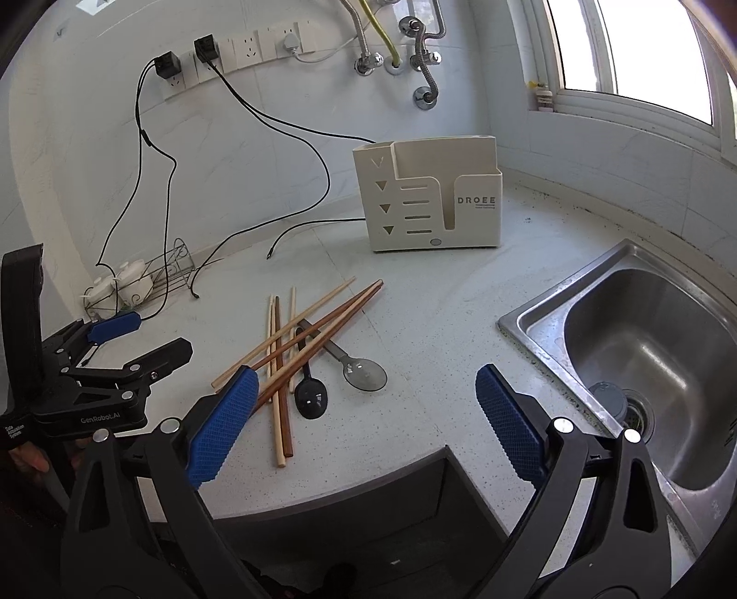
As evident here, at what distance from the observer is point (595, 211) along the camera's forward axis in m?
0.456

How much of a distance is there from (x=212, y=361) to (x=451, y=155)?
441 mm

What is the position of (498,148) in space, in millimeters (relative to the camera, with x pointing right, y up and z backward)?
(384, 415, -683)

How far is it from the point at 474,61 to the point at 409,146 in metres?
0.508

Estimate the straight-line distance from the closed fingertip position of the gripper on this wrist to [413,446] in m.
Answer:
0.113

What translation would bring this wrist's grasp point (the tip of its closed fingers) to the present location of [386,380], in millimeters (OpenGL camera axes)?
(17, -46, -125)

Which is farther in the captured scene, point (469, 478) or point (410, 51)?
point (410, 51)

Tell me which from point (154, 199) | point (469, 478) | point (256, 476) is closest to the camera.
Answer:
point (469, 478)

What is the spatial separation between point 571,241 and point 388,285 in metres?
0.331

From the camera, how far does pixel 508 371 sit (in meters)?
0.232

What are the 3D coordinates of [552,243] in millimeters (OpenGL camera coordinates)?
(310, 79, -393)

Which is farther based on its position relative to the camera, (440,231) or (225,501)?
(440,231)

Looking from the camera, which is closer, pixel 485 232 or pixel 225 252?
pixel 485 232

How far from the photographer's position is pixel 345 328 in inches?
12.82

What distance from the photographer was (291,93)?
0.481 meters

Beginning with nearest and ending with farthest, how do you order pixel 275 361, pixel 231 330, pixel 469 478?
pixel 469 478 < pixel 275 361 < pixel 231 330

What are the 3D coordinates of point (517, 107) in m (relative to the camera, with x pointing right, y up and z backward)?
(0.393, 0.477, -0.542)

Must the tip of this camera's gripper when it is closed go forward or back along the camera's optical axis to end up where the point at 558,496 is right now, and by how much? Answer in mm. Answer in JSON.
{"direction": "back", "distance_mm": 89}

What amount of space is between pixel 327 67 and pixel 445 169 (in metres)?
0.373

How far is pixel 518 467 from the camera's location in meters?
0.068

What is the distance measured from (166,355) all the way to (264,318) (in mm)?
229

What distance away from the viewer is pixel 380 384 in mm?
251

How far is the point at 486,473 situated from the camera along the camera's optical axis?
16.3 cm

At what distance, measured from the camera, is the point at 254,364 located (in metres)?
0.301

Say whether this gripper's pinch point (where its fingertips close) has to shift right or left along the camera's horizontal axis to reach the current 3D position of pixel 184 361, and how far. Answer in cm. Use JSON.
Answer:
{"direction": "left", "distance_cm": 12.5}

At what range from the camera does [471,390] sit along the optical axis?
22.6cm

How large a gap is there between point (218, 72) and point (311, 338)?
56.2 centimetres
